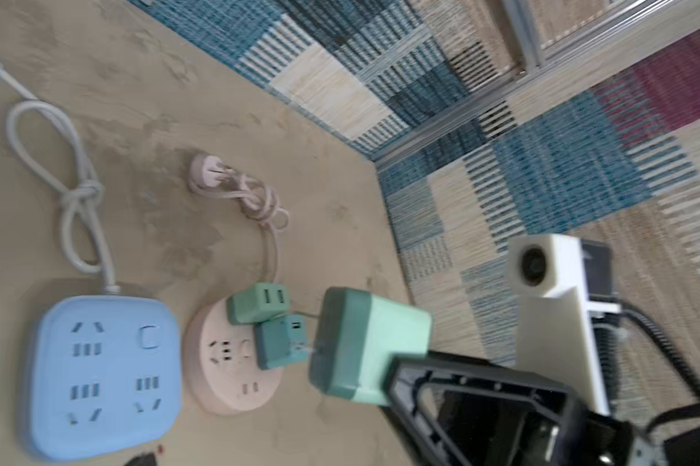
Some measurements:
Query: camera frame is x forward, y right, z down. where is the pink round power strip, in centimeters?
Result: (34.1, -9.7, 14.3)
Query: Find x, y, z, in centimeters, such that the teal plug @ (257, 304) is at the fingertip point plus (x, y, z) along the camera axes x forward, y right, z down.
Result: (24.9, -7.4, 2.5)
